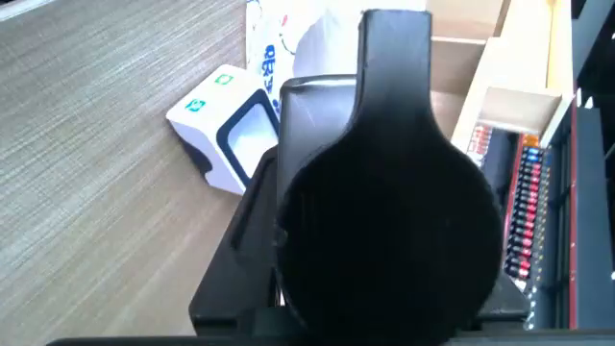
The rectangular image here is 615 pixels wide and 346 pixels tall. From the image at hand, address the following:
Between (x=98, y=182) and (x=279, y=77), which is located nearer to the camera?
(x=98, y=182)

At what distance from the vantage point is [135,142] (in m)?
0.29

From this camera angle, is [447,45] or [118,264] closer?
[118,264]

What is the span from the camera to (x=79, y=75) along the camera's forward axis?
0.762 ft

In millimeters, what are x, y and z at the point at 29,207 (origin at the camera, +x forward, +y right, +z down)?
(228, -203, 24)

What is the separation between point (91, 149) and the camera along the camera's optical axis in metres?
0.26

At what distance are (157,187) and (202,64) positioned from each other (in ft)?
0.45

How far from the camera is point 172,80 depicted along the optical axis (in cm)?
30.2

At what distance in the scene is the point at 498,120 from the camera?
2.733 feet

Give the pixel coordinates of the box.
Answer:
[317, 114]

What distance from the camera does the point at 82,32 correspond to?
8.93 inches

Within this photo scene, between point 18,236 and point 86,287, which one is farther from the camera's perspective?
point 86,287

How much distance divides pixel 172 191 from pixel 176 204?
1.8cm

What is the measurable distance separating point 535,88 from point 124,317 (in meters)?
0.94

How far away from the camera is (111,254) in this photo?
0.30 metres

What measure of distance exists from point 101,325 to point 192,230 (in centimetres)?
12.7

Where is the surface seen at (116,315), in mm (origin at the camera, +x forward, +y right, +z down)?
(319, -194, 144)

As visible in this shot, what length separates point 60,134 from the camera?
23.2 cm
